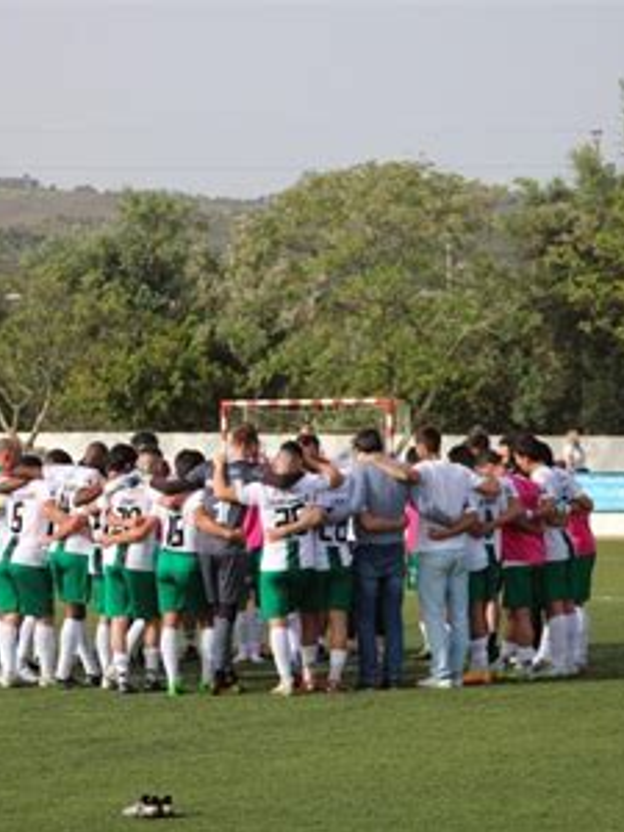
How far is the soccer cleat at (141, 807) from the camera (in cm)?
1384.4
